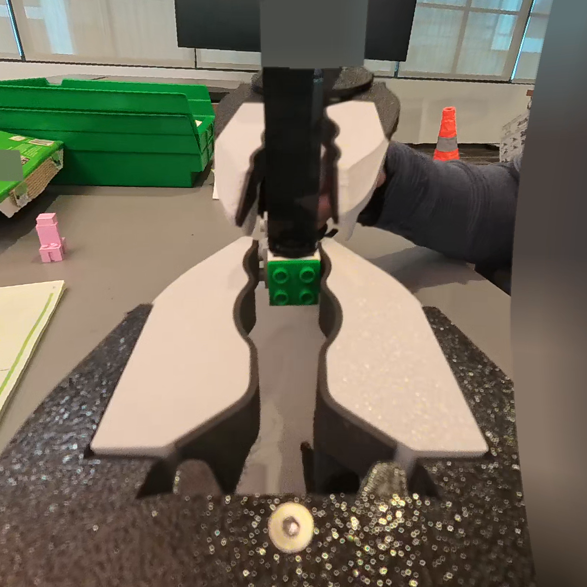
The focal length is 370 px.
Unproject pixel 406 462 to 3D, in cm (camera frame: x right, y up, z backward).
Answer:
(1.9, -2.8, -6.5)

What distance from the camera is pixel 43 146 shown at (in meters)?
0.440

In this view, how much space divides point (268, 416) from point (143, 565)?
0.531 ft

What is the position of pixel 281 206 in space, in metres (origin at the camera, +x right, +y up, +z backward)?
(-0.004, 0.027, -0.111)

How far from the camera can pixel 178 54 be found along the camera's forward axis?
341.1 centimetres

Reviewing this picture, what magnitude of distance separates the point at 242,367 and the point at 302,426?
5.37 inches

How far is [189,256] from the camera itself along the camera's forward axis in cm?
35.8

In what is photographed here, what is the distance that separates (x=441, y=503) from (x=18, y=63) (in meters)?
4.471

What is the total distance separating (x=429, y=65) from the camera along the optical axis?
3802 millimetres

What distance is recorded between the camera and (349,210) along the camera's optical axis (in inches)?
5.65

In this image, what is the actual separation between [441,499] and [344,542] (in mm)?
18

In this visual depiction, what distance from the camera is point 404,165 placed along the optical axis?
0.925ft

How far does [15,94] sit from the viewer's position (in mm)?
446

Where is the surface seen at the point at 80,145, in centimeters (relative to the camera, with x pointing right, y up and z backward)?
(-29.1, 20.3, -48.7)

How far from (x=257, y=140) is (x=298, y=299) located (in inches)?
3.54

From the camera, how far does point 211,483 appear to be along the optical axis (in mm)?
60

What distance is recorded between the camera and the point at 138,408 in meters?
0.070
